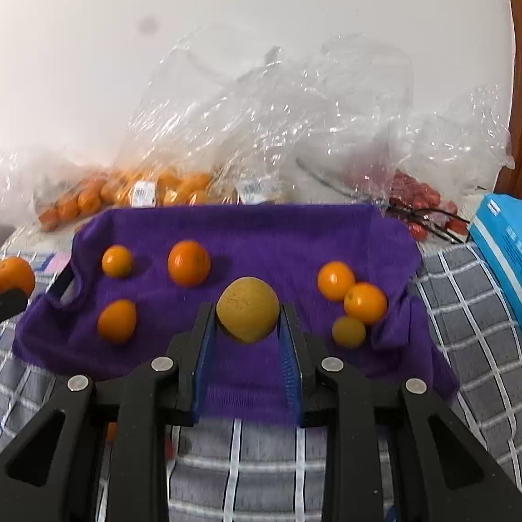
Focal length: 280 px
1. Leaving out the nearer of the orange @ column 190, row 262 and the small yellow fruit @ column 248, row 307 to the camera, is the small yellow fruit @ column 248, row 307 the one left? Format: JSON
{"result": "no"}
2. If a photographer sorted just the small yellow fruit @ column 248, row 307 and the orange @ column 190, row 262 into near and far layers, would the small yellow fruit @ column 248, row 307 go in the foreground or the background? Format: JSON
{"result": "the foreground"}
